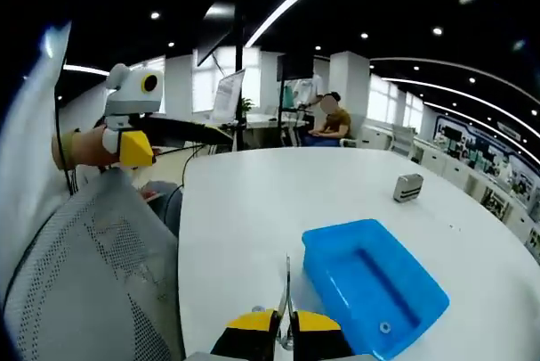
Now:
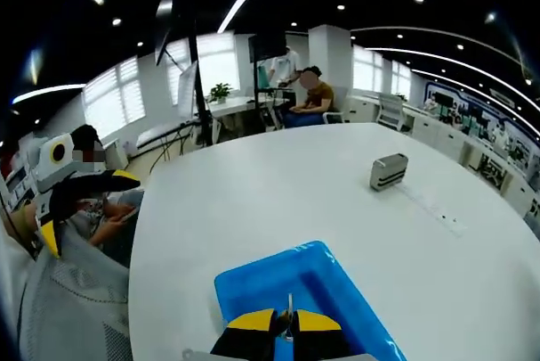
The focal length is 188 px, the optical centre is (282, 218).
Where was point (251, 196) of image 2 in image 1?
[298, 193]
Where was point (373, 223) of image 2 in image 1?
[399, 223]
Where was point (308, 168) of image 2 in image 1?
[341, 179]
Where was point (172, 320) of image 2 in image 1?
[234, 283]
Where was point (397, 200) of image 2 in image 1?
[415, 212]
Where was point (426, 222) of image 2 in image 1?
[438, 228]
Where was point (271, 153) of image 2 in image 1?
[307, 164]
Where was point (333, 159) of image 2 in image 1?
[360, 176]
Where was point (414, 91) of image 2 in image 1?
[424, 124]
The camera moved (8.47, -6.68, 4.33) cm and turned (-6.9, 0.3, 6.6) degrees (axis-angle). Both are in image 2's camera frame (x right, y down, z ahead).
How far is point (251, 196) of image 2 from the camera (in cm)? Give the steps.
Match in image 1: (298, 193)
Lens distortion: small
Corrected for the turn = (298, 193) rotated by (6.9, -0.3, -6.6) degrees = (293, 168)
Shift in x = 293 - 251 = 42 px
Pixels from centre = 293 - 282 = 11 px
Depth = (focal length · move right - pixels from centre · move ahead) / shift = (188 · 8.47 - 11 · 4.33) / 42 = (1592.36 - 47.63) / 42 = 1544.73 / 42 = 36.8 cm
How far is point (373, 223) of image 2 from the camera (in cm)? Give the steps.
Match in image 1: (399, 223)
Lens distortion: too large to triangulate
Depth ≈ 29.4 cm
